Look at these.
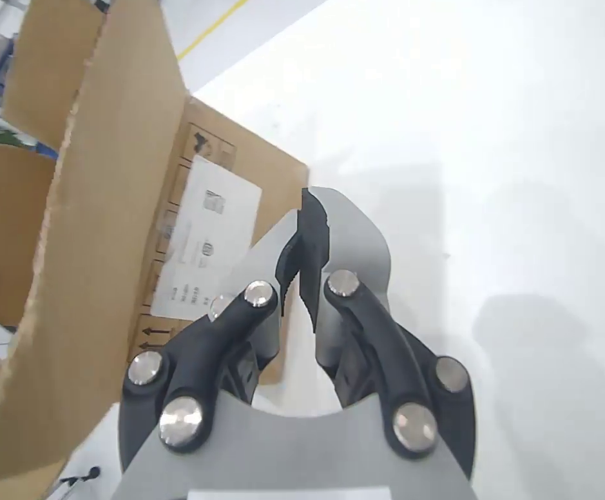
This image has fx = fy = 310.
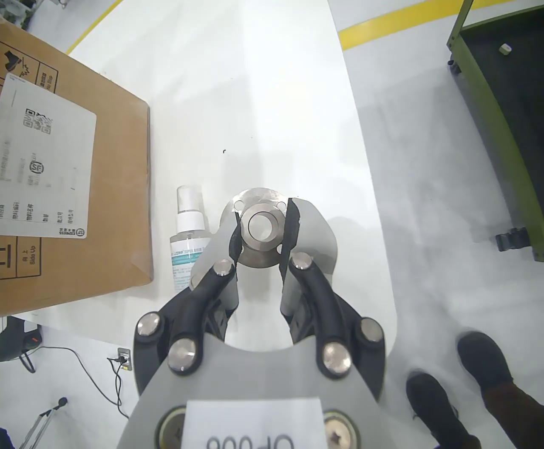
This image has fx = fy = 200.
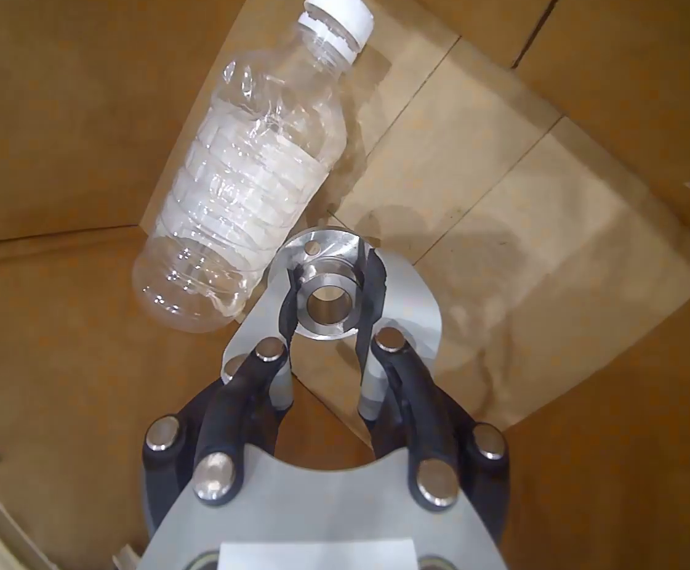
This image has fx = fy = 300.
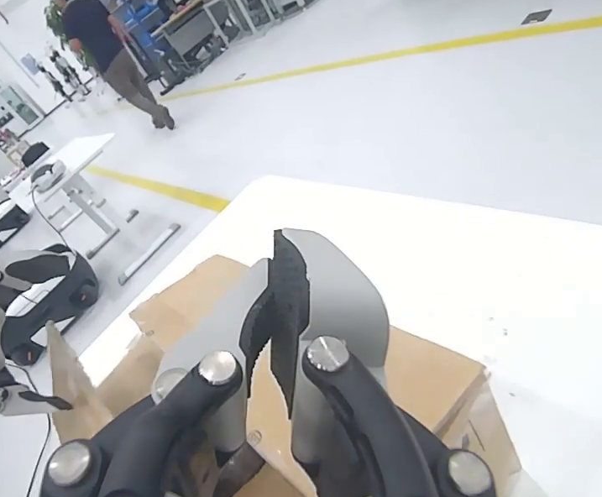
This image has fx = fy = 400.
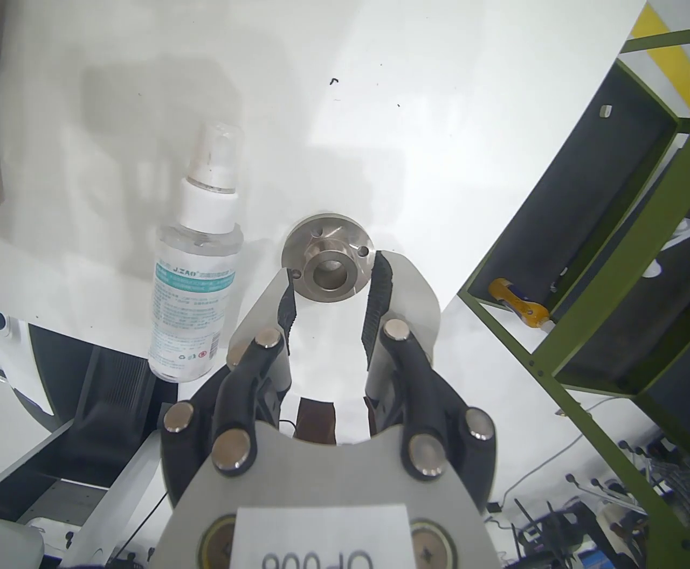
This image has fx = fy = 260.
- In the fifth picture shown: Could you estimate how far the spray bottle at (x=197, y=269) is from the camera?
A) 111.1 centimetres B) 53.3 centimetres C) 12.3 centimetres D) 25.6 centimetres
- C
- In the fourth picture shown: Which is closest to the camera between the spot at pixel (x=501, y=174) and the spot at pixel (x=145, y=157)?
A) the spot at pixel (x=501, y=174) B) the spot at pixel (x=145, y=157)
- A
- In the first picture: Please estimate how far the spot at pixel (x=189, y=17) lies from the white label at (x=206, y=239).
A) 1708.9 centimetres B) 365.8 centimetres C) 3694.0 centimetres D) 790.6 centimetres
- B
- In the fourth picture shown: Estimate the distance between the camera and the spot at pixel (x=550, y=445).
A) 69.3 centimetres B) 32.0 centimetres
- B
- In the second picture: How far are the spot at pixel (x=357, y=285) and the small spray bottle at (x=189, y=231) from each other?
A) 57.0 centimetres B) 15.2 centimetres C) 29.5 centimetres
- B
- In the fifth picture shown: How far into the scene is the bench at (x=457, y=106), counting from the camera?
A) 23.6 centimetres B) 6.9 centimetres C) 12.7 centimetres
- C
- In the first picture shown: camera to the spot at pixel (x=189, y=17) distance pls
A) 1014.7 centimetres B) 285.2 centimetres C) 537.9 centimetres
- B
